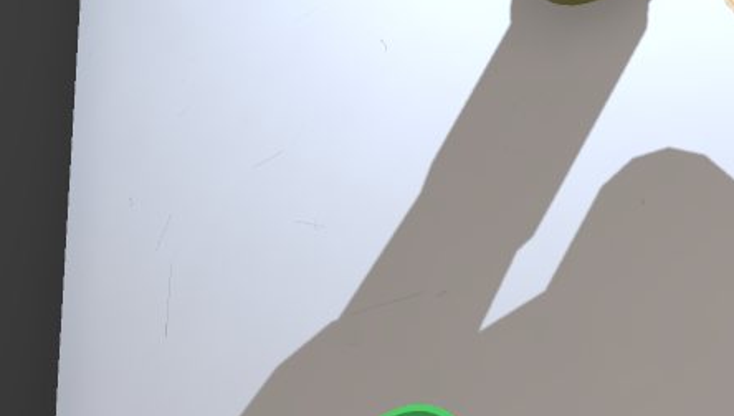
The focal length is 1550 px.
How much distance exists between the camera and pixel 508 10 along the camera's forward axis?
860 mm

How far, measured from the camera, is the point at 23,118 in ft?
3.453

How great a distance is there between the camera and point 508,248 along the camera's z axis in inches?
30.25

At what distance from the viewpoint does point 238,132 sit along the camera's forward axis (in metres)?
0.964
